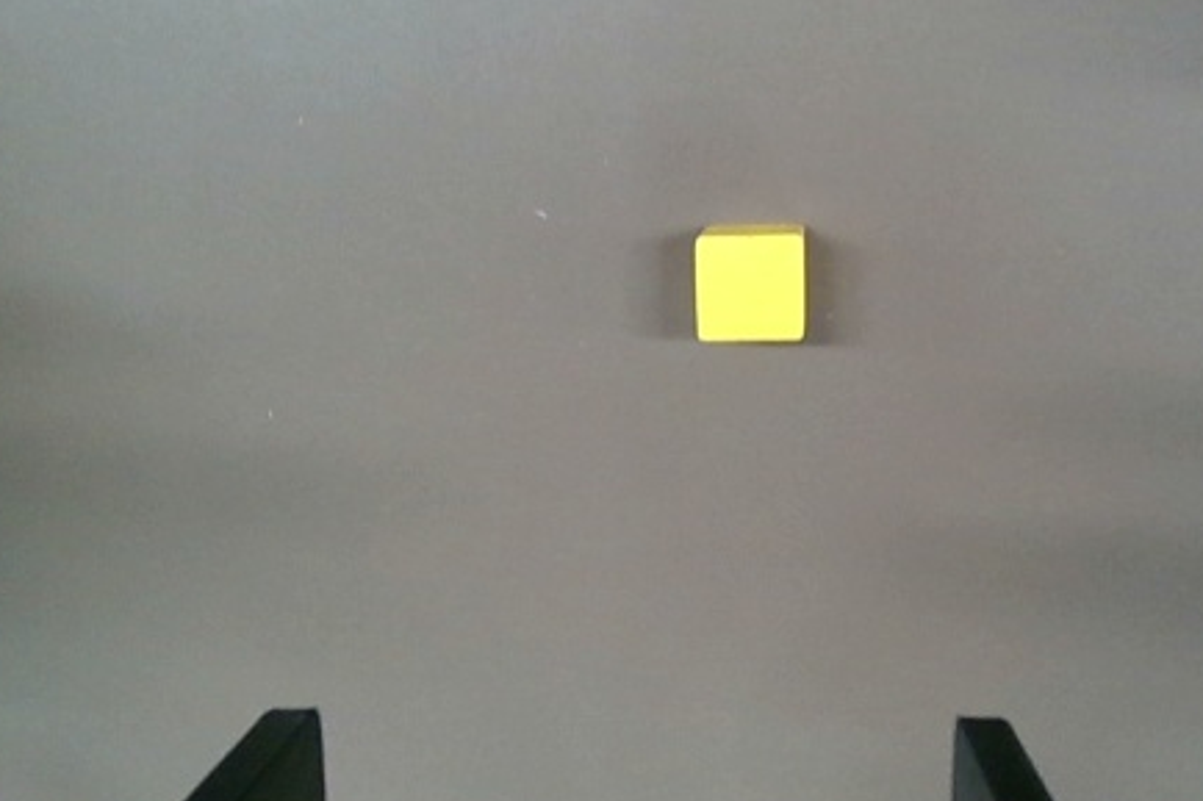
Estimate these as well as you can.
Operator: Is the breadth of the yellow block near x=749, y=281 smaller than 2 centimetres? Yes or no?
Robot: no
